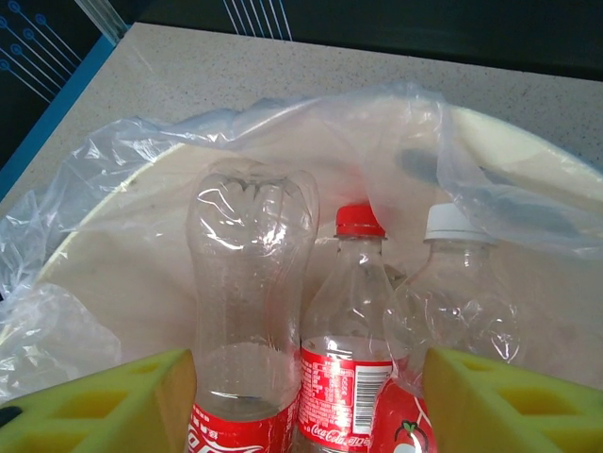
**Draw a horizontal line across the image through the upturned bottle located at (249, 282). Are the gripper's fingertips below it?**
yes

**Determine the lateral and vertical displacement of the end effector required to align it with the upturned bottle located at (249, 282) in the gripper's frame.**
left by 28 mm; down by 30 mm

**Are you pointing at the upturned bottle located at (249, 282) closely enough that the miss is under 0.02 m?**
no

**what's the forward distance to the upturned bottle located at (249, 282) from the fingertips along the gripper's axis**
82 mm

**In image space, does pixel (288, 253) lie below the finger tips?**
no

